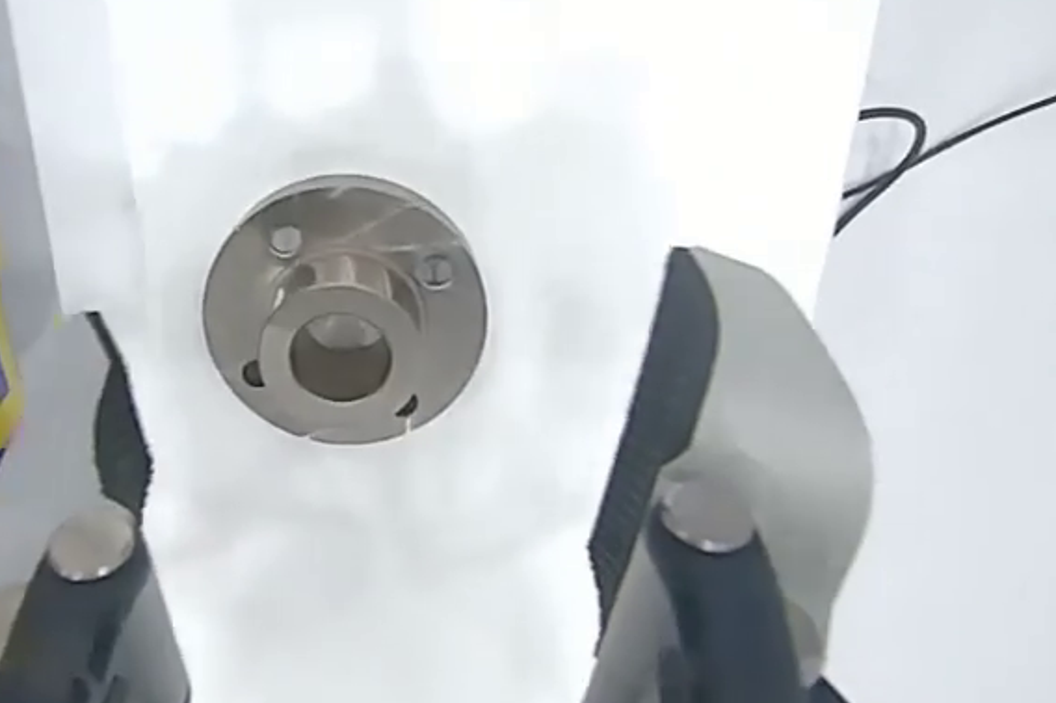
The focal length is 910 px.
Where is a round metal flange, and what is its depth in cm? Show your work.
Location: (344, 313)
Opposite edges: (222, 372), (468, 249)
Span in the image = √((468 - 222)² + (372 - 249)²) = 275 px
Real span ≈ 5.5 cm
Depth = focal length × real span / span in the image = 910 × 5.5 / 275 = 18.2 cm
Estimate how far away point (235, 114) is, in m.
0.174
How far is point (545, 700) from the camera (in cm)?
23.5
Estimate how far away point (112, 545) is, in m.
0.080
